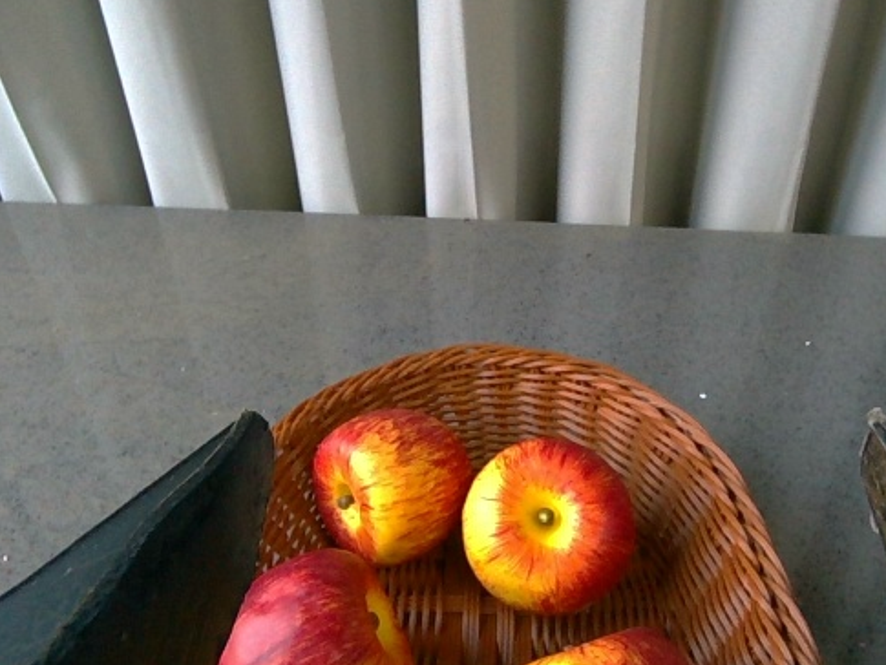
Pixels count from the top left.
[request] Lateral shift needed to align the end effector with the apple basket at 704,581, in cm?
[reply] 8.0 cm right, roughly.
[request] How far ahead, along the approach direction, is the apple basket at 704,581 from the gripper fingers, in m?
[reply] Something like 0.125 m.
